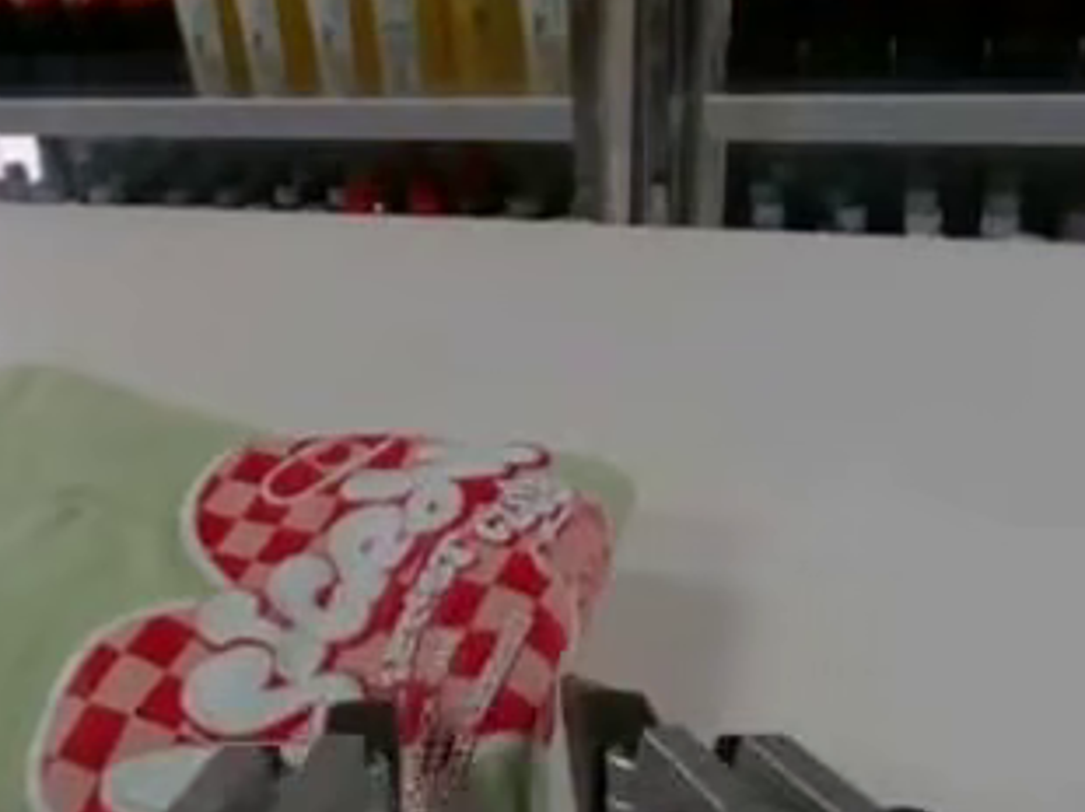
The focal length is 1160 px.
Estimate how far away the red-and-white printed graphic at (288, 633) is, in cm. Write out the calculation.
True size: about 11.9 cm
Endpoints: (74, 656), (589, 601)
Size in pixels = sqrt((589 - 74)^2 + (656 - 601)^2) = 518 px
Distance from the camera = focal length * true size / size in pixels = 1160 * 11.9 / 518 = 26.6 cm
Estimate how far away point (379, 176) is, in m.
1.348
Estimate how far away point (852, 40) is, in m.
0.984
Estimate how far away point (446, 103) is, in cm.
109.8
